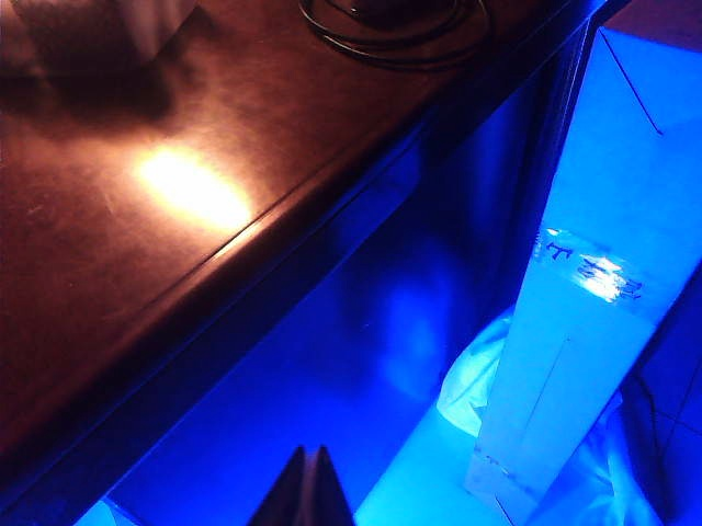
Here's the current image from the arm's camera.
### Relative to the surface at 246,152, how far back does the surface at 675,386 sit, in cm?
approx. 69.9 cm

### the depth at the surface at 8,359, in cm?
approx. 20.9 cm

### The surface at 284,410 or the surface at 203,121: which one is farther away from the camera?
the surface at 284,410

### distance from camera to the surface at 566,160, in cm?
approx. 37.4 cm

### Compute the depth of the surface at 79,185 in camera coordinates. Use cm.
approx. 29.0 cm

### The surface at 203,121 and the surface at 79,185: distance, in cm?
approx. 8.6 cm

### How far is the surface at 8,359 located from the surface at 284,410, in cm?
approx. 29.2 cm

